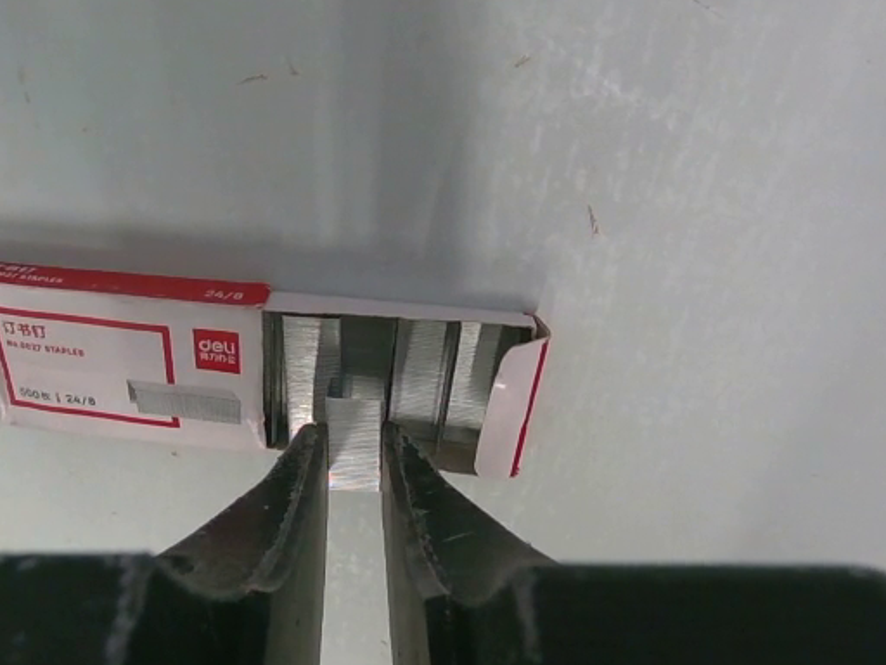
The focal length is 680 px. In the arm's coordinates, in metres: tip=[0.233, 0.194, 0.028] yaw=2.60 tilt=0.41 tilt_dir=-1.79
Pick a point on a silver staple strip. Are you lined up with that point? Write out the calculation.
Silver staple strip: at (353, 414)
Going straight down, the gripper lands at: (359, 424)
Error right in the image ≈ -0.001 m
Error up in the image ≈ 0.003 m
Image right, in the arm's axes = (cos(yaw), sin(yaw)) = (cos(2.60), sin(2.60)) = (-0.857, 0.516)
Image up, in the arm's axes = (-sin(yaw), cos(yaw)) = (-0.516, -0.857)
Move = error right · image right + error up · image up = -0.001 · (-0.857, 0.516) + 0.003 · (-0.516, -0.857) = (-0.001, -0.003) m
Goal = tip + move = (0.233, 0.194) + (-0.001, -0.003) = (0.232, 0.191) m
Length of the move = √((-0.001)² + (-0.003)²) = 0.003 m
Lined up (within 0.02 m)? 0.003 < 0.02, so yes
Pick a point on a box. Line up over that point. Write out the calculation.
Box: at (111, 364)
Going straight down, the gripper lands at: (359, 424)
Error right in the image ≈ -0.055 m
Error up in the image ≈ 0.015 m
Image right, in the arm's axes = (cos(yaw), sin(yaw)) = (cos(2.60), sin(2.60)) = (-0.857, 0.516)
Image up, in the arm's axes = (-sin(yaw), cos(yaw)) = (-0.516, -0.857)
Move = error right · image right + error up · image up = -0.055 · (-0.857, 0.516) + 0.015 · (-0.516, -0.857) = (0.039, -0.041) m
Goal = tip + move = (0.233, 0.194) + (0.039, -0.041) = (0.272, 0.153) m
Length of the move = √(0.039² + (-0.041)²) = 0.057 m
Lined up to begin with (within 0.02 m)? 0.057 ≥ 0.02, so no
